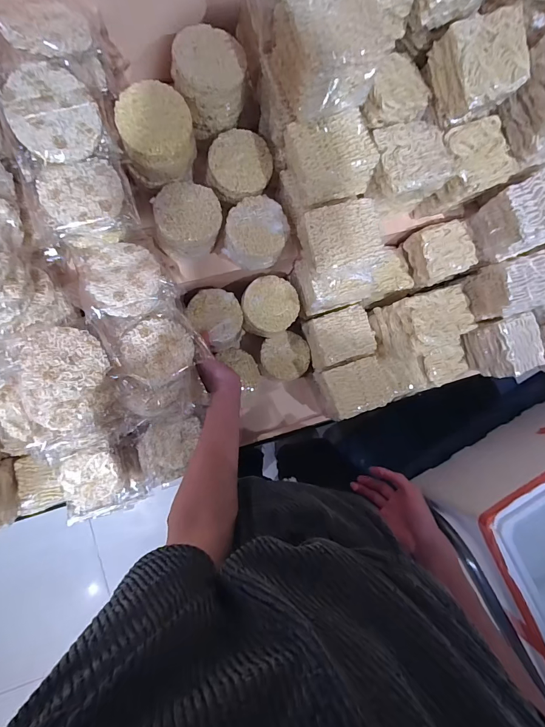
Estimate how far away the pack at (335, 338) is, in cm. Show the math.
Endpoints: (309, 348), (371, 327)
Actual span ≈ 14.1 cm
Apparent span = √((371 − 309)² + (348 − 327)²) = 65 px
Focal length ≈ 360 px
Distance = focal length × actual span ÷ apparent span = 360 × 14.1 ÷ 65 = 78.1 cm
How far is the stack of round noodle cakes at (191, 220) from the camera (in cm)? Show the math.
Endpoints: (186, 181), (186, 259)
Actual span ≈ 14.1 cm
Apparent span = 259 − 181 = 78 px
Distance = focal length × actual span ÷ apparent span = 360 × 14.1 ÷ 78 = 65.1 cm
